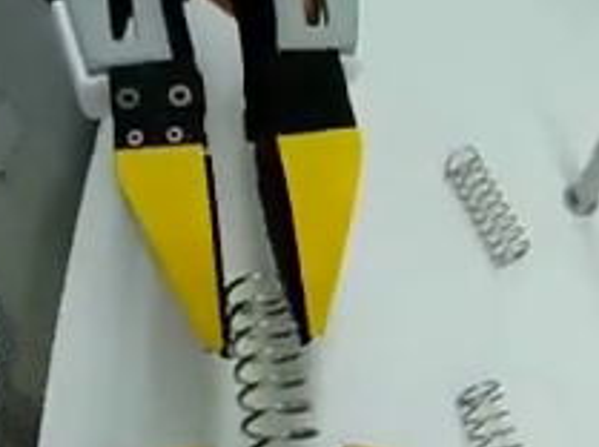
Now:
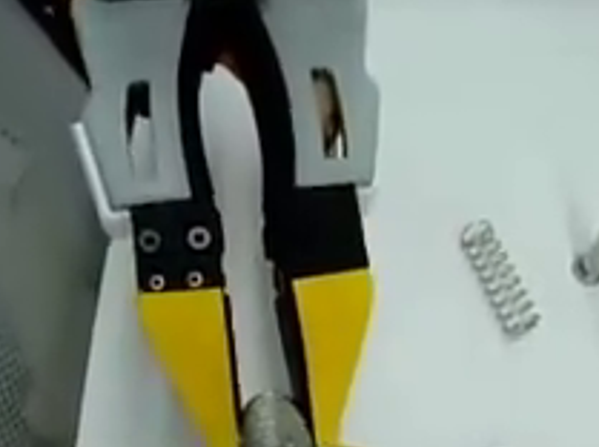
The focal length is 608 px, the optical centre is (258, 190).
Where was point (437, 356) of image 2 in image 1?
[424, 284]
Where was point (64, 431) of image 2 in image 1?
[43, 373]
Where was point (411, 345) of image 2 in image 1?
[397, 273]
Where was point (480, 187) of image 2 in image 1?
[465, 119]
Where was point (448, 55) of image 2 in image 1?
out of view
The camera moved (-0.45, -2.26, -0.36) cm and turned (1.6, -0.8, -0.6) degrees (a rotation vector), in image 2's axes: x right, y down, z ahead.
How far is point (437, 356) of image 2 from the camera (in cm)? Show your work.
Same point in image 1: (424, 284)
Lens distortion: too large to triangulate
Depth by eye ≈ 22.5 cm
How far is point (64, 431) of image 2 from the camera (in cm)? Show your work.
Same point in image 1: (43, 373)
Lens distortion: too large to triangulate
Depth by eye ≈ 24.9 cm
